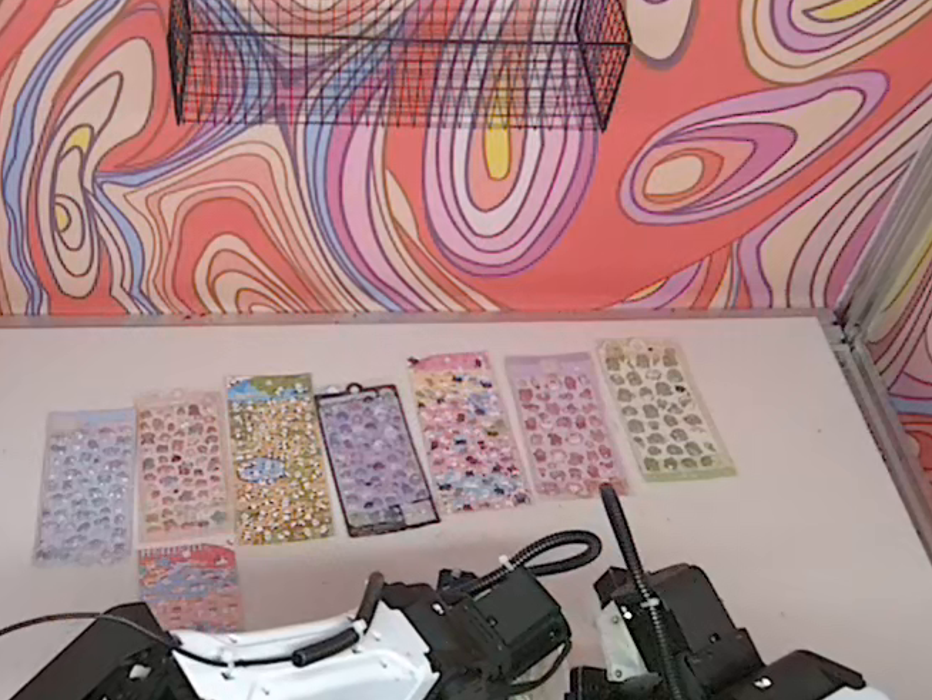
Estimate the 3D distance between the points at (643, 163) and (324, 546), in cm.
53.2
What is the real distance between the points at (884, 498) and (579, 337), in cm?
35.4
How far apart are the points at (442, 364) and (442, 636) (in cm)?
57.8
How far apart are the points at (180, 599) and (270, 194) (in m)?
0.449
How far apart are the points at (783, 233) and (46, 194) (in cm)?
82.4
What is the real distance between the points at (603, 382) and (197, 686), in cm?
77.8
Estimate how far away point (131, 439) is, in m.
1.113
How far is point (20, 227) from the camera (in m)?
1.166
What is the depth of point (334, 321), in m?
1.261
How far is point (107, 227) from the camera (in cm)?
117.2
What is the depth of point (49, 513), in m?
1.057
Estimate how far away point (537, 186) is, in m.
1.136
